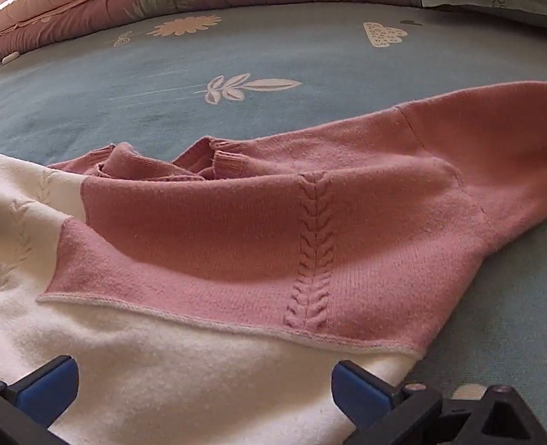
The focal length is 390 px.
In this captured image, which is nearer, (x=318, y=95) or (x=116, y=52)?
(x=318, y=95)

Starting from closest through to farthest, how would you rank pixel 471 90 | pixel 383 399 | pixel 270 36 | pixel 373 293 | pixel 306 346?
pixel 383 399, pixel 306 346, pixel 373 293, pixel 471 90, pixel 270 36

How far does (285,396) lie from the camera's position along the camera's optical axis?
16.3cm

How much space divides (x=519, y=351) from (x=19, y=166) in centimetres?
43.7

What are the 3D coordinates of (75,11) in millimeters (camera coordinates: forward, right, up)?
(840, -489, 580)

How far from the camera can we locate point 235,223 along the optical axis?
251 mm

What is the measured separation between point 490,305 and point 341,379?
0.477 ft

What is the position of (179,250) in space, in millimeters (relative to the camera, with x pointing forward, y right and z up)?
(250, -60, -18)

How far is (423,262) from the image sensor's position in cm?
21.7

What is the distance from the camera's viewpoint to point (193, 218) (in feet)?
0.83

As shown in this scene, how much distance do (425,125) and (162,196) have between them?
0.22 m

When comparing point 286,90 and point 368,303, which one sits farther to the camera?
point 286,90

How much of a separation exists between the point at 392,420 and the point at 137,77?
571mm

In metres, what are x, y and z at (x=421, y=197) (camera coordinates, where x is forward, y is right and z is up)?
(0.259, 0.103, 0.019)

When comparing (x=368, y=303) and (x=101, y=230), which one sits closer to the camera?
(x=368, y=303)

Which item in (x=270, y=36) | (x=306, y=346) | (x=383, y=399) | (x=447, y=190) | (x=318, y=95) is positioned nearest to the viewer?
(x=383, y=399)

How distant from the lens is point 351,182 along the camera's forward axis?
0.828ft

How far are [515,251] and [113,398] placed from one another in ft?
0.87

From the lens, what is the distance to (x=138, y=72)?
547 mm

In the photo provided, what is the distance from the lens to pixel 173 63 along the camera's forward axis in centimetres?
55.6

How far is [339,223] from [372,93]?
0.23 m

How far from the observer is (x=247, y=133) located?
1.216 feet

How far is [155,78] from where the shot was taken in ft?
1.70
